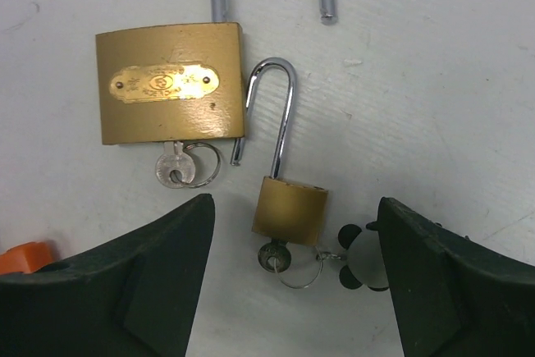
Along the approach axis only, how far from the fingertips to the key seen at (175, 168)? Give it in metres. 0.02 m
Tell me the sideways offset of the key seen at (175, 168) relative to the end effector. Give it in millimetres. 55 mm left
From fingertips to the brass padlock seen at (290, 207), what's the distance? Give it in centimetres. 1 cm
